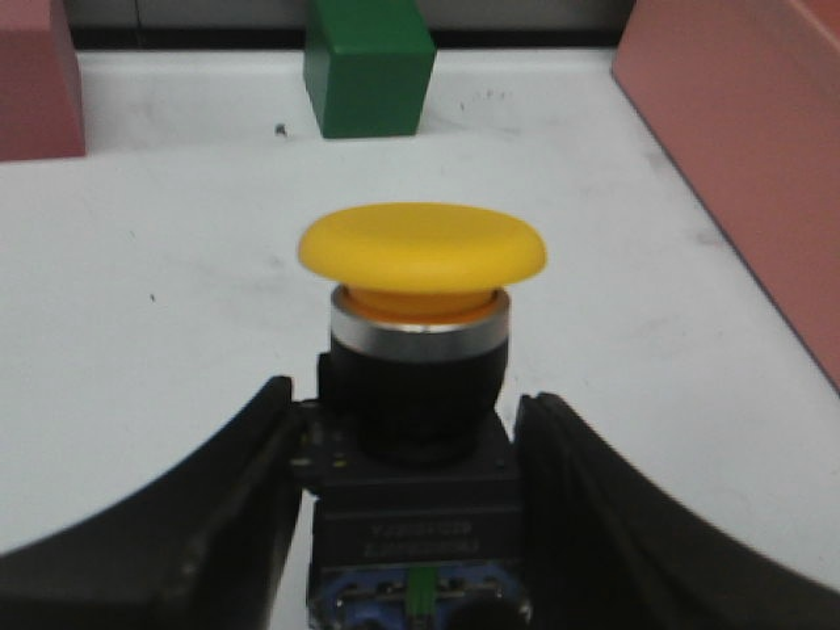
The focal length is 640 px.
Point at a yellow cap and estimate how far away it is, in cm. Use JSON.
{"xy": [410, 259], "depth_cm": 9.8}
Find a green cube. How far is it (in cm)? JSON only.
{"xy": [369, 58], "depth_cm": 28.1}
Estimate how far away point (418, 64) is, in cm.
29.0
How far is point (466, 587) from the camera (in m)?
0.11
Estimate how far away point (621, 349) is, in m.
0.28
